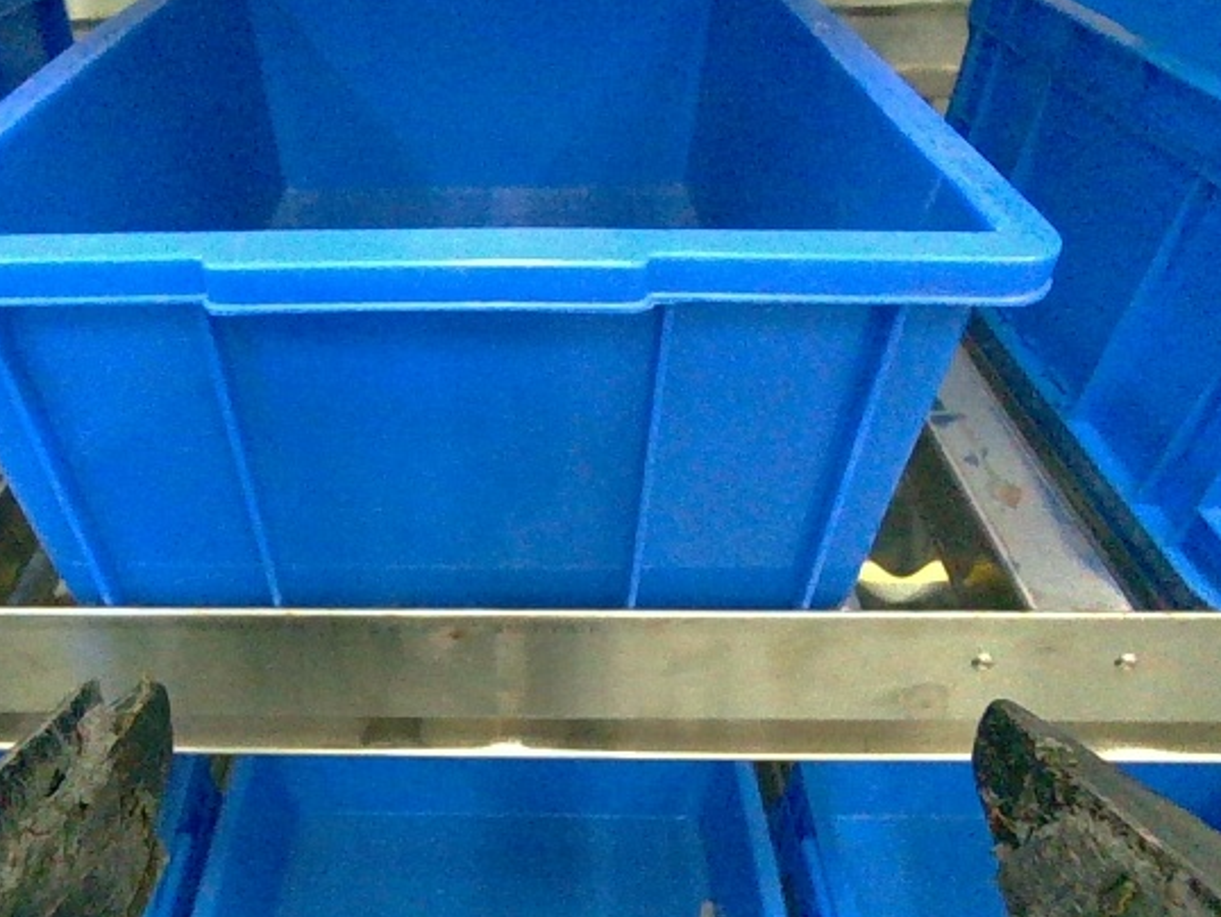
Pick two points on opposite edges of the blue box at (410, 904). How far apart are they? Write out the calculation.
Actual size: about 41.7 cm
Endpoints: (198, 904), (781, 904)
Size in the image = 781 - 198 = 583 px
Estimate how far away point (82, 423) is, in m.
0.298
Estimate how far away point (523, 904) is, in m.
0.820
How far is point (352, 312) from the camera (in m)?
0.249
